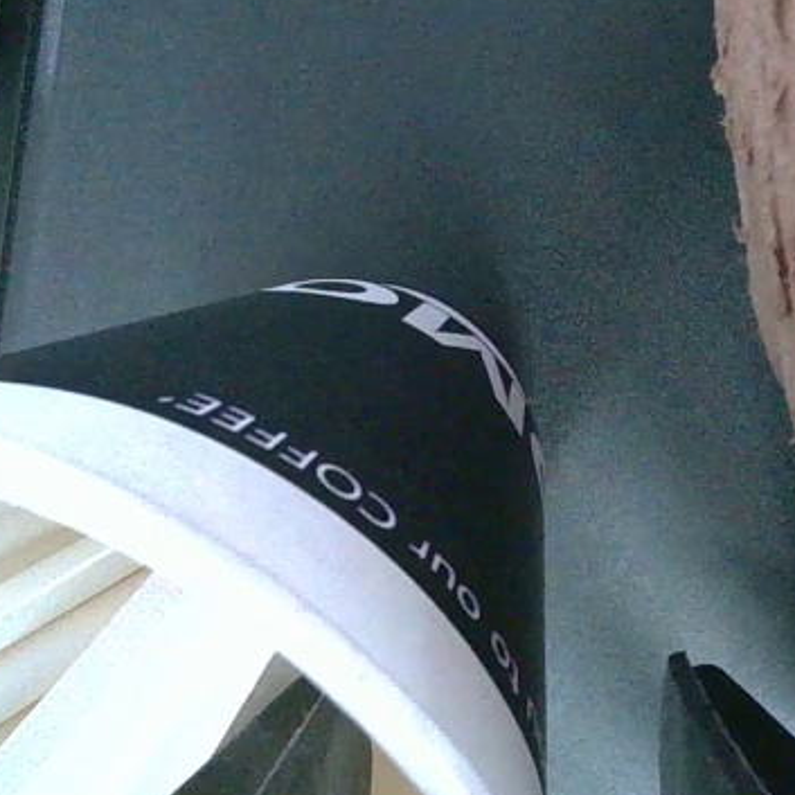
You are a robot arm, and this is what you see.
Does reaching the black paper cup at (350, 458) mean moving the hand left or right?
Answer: Left
